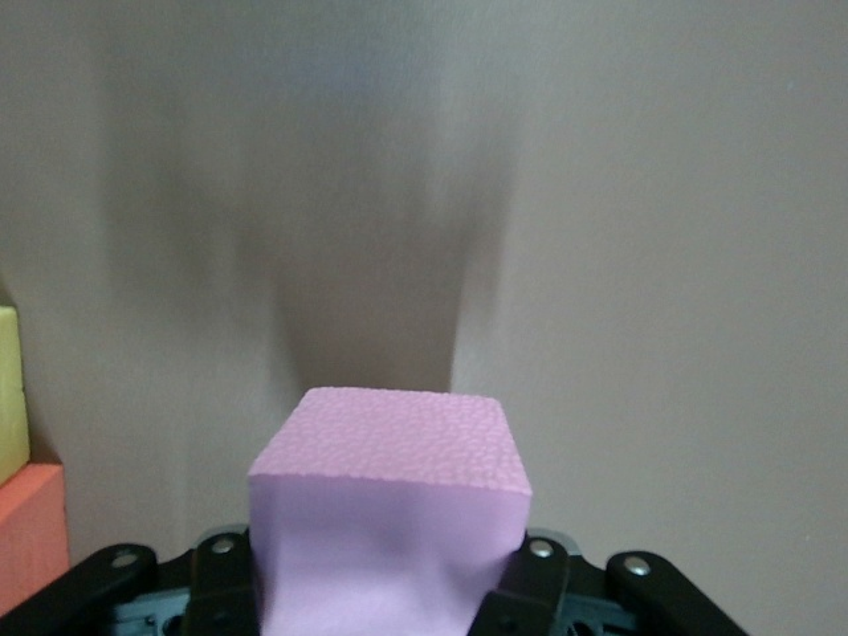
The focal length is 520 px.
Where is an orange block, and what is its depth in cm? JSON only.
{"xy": [33, 529], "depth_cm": 19.0}
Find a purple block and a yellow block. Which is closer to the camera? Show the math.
Purple block: pixel (390, 496), depth ≈ 10.6 cm
Yellow block: pixel (13, 407), depth ≈ 18.8 cm
Comparison: 10.6 < 18.8
Answer: purple block
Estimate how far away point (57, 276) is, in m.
0.184
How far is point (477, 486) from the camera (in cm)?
10.7
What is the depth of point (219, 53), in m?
0.172
